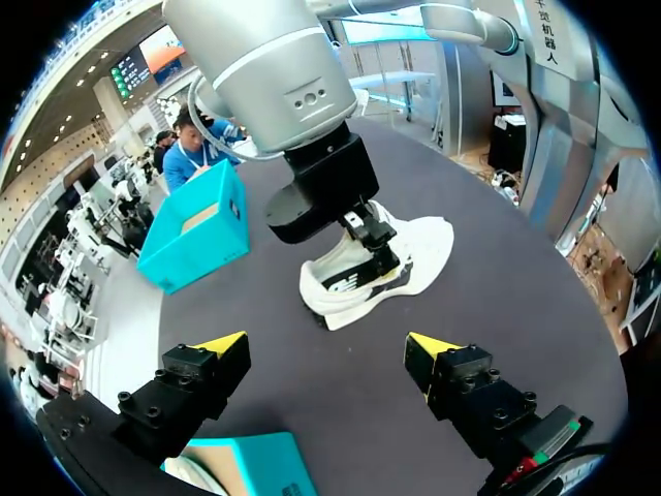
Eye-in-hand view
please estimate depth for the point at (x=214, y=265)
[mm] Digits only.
504
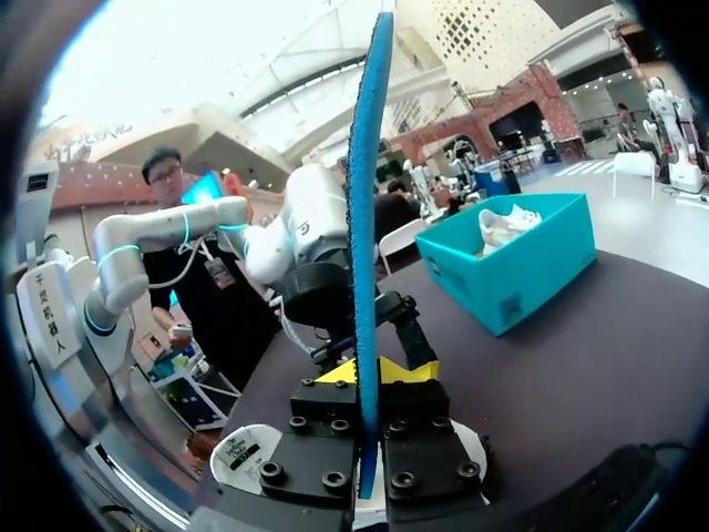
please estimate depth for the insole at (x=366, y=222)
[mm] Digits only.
63
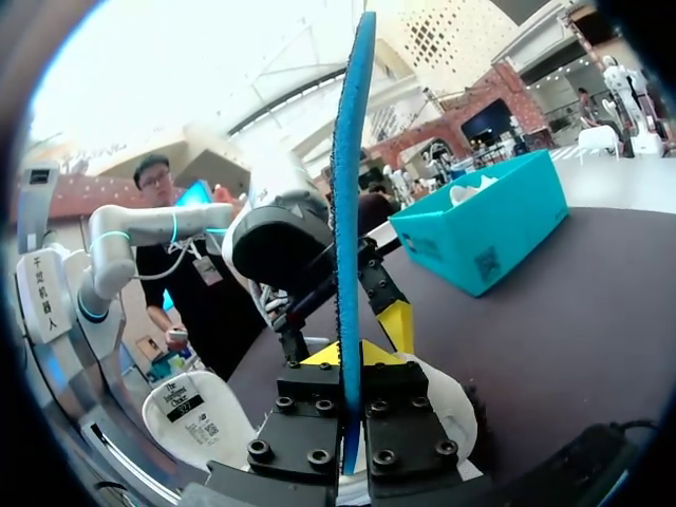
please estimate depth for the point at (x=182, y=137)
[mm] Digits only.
4232
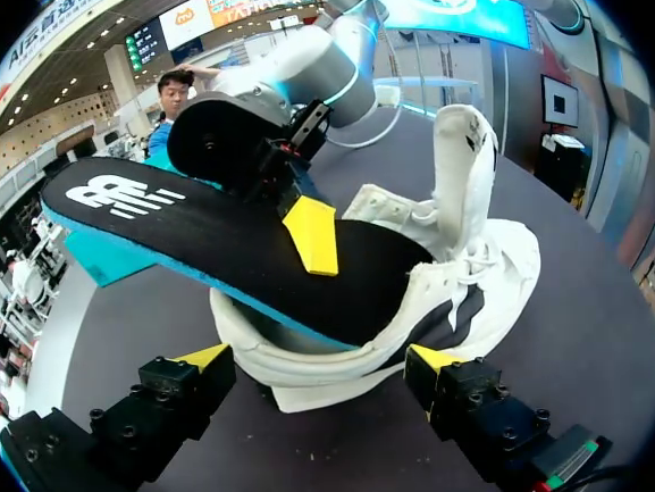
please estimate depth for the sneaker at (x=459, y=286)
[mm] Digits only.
125
